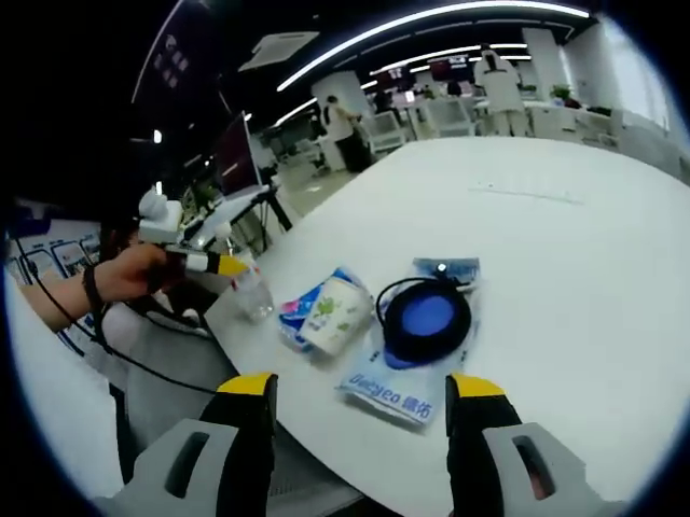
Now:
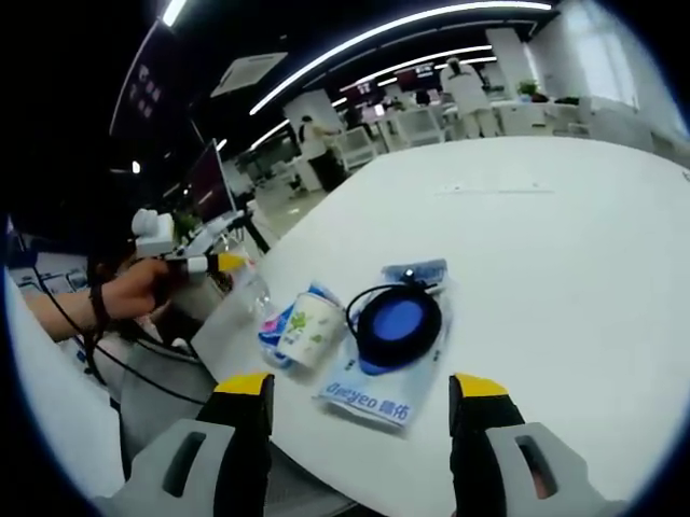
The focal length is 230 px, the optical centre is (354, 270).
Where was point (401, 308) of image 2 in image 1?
[431, 303]
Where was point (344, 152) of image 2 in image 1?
[371, 135]
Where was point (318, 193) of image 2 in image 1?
[342, 173]
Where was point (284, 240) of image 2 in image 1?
[306, 220]
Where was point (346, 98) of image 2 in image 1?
[377, 81]
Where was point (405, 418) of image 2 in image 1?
[427, 416]
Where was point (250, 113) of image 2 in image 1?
[277, 89]
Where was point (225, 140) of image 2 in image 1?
[251, 114]
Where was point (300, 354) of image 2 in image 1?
[324, 342]
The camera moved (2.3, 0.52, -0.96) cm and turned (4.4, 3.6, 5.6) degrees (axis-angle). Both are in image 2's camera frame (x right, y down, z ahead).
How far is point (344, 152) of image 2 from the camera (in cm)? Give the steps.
In image 1: (371, 135)
Lens distortion: too large to triangulate
Depth ≈ 282.0 cm
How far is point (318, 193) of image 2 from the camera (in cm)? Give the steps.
In image 1: (342, 173)
Lens distortion: small
Corrected for the turn = (342, 173) rotated by (-4.4, -3.6, -5.6) degrees = (320, 195)
Disparity in x = 320 - 318 = 2 px, too small to triangulate
Depth ≈ 389.4 cm
